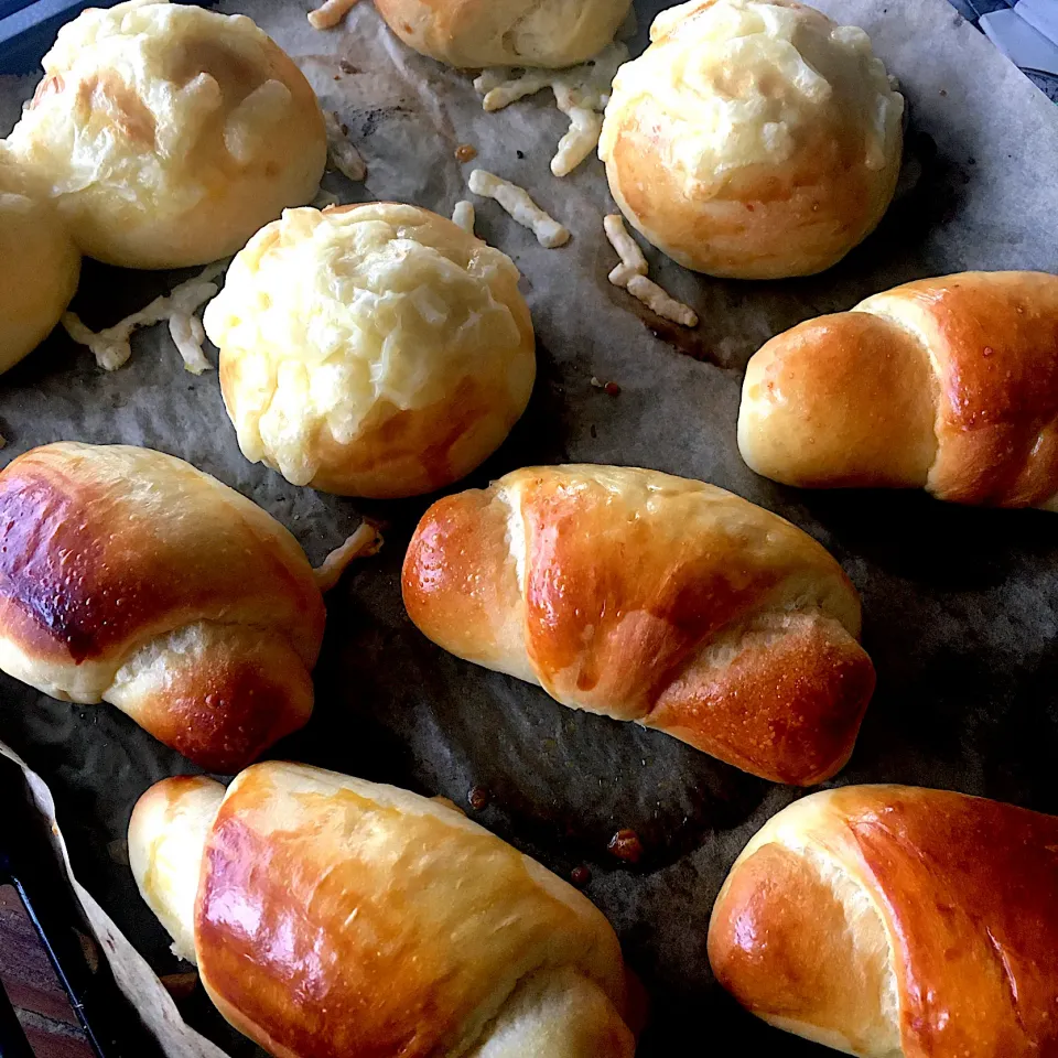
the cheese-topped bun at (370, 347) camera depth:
36.9cm
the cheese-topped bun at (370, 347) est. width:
8.3cm
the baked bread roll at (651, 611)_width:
5.7cm
